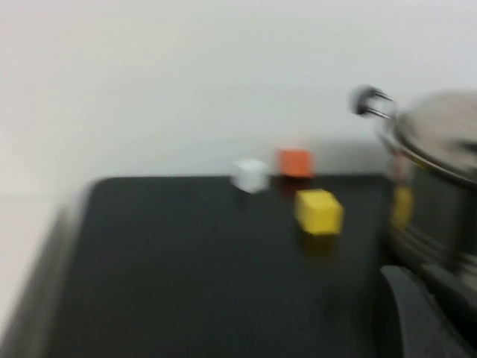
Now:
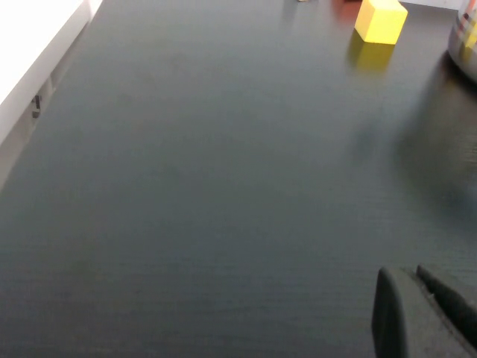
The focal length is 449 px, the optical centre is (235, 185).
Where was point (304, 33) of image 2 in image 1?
[253, 235]
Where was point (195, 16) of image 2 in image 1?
[156, 234]
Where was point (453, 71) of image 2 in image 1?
[387, 257]
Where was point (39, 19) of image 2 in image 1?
[14, 247]
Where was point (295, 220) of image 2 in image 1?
out of view
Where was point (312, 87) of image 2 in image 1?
[264, 306]
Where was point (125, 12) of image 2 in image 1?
[92, 243]
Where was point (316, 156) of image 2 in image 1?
out of view
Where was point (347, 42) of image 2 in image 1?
[292, 239]
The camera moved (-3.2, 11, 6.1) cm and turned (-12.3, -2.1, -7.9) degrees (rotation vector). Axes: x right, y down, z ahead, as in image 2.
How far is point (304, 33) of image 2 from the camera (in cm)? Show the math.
Match in image 1: (253, 235)
Lens distortion: small
With the camera's turn undone = (253, 235) rotated by (12.3, 2.1, 7.9) degrees = (269, 142)
Parallax in y = 142 - 33 = 109 px
Pixels from centre = 142 - 185 = -43 px
Depth = (focal length × move down - pixels from centre × move ahead) / parallax = (449 × 11 - (-43) × 6.1) / 109 = (4939 - (-262.3)) / 109 = 5201.3 / 109 = 47.7 cm
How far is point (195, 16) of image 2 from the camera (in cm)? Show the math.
Match in image 1: (156, 234)
Lens distortion: small
With the camera's turn undone = (156, 234) rotated by (12.3, 2.1, 7.9) degrees = (173, 127)
Parallax in y = 127 - 16 = 111 px
Pixels from centre = 127 - 185 = -58 px
Depth = (focal length × move down - pixels from centre × move ahead) / parallax = (449 × 11 - (-58) × 6.1) / 111 = (4939 - (-353.8)) / 111 = 5292.8 / 111 = 47.7 cm
